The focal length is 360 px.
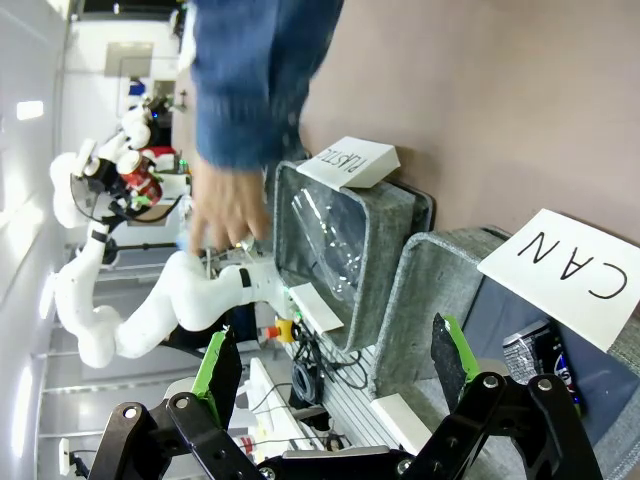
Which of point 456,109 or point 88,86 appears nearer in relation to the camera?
point 456,109

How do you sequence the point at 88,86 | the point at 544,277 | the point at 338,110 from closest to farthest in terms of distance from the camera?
the point at 544,277, the point at 338,110, the point at 88,86

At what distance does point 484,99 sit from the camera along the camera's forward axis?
1.076 feet

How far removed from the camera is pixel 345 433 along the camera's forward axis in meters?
0.758

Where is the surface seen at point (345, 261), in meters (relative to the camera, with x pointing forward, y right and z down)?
(0.523, 0.045, 0.015)

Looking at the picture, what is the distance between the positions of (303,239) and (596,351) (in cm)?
47.2

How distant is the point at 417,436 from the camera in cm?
32.5

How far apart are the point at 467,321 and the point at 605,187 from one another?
212 mm

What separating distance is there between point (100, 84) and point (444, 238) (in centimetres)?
513.1

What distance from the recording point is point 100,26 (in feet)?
11.863

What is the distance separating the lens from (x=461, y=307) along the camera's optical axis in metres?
0.370

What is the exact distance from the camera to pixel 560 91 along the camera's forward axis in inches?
9.58

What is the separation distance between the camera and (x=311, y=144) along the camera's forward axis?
2.215ft

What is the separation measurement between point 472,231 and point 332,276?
0.891ft

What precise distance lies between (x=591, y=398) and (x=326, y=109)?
0.580 metres

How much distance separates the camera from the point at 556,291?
0.679 ft

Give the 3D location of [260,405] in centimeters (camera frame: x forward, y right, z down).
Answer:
(102.4, -16.1, 46.4)

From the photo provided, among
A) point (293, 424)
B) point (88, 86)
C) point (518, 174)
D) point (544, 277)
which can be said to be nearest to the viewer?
point (544, 277)

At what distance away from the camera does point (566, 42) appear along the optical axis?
0.729 ft

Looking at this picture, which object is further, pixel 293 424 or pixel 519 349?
pixel 293 424

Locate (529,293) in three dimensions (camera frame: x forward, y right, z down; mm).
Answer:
(216, 145, 28)

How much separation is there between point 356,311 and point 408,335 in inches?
2.79
